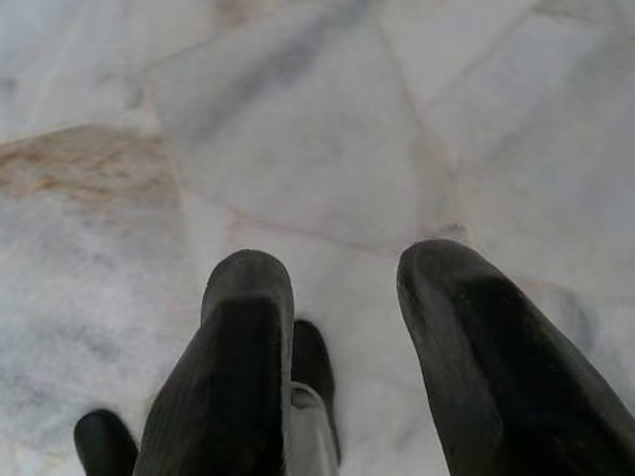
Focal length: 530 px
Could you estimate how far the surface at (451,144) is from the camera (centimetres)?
66.9 cm
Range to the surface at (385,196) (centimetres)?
66.5 cm
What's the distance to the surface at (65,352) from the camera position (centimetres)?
66.2 cm
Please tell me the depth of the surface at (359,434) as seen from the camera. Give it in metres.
0.637 m
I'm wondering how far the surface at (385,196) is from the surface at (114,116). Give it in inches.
14.5 in
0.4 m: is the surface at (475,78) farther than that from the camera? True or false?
true
